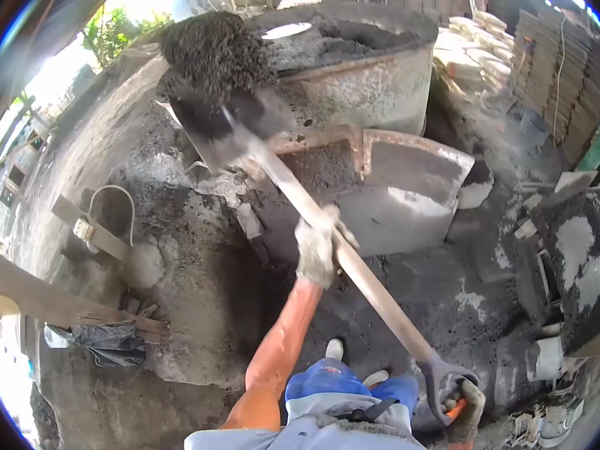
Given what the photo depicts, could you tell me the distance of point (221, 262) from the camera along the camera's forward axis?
1.143 metres

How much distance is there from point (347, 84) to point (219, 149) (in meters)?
0.412

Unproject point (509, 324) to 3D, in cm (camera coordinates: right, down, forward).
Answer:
(141.5, 68.2, 95.9)

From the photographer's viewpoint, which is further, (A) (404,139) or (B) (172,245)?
(B) (172,245)

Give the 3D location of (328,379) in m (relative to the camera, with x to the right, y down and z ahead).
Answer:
(0.083, 0.476, 0.592)

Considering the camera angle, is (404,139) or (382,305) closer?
(382,305)

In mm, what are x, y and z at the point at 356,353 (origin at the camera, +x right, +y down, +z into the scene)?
(328, 765, 1186)

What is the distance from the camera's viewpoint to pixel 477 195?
105.1cm

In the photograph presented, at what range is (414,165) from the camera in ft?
2.575

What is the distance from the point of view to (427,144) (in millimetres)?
659

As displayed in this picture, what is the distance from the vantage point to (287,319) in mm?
356

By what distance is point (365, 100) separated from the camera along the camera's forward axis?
0.644 meters

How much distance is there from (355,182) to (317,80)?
21.52 inches

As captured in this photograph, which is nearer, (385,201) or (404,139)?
(404,139)

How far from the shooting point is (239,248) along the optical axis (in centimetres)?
127.0

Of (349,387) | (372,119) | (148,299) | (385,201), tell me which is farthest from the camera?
(385,201)

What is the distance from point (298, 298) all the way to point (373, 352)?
1.112m

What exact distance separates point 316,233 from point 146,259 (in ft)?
2.714

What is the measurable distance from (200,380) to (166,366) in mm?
168

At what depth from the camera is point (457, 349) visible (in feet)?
3.386

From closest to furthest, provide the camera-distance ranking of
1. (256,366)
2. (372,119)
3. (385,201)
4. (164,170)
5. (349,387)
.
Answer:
1. (256,366)
2. (349,387)
3. (372,119)
4. (164,170)
5. (385,201)

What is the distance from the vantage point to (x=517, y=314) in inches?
37.39

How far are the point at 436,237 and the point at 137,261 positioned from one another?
1.626 metres
